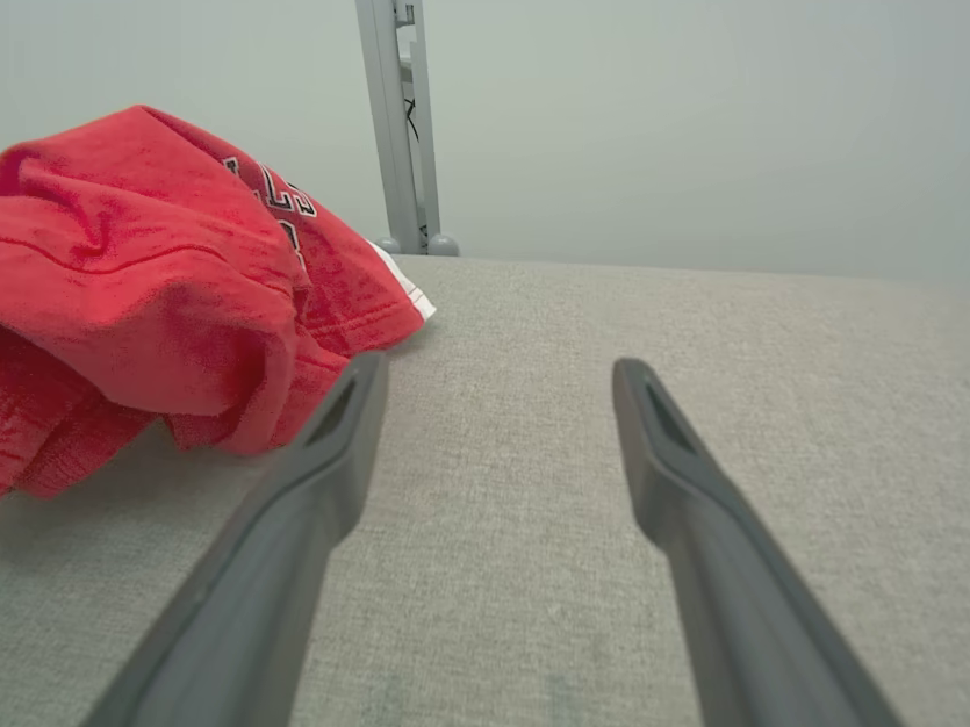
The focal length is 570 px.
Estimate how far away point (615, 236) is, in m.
0.681
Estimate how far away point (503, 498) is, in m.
0.218
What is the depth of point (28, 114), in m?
0.711
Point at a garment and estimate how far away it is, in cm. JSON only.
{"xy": [134, 287], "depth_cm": 15.2}
